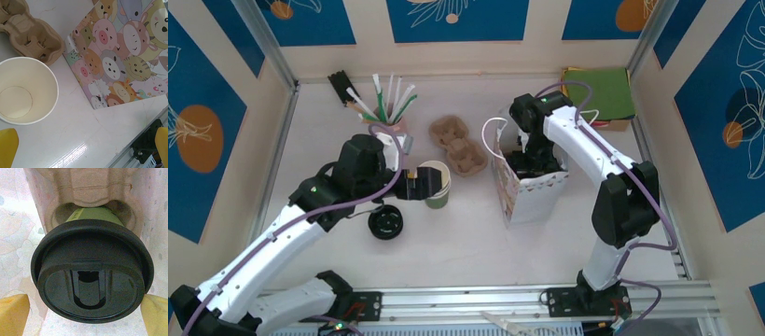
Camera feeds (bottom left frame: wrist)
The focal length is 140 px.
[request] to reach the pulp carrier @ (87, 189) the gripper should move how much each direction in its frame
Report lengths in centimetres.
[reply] right 0.2, up 6.7, forward 7.4
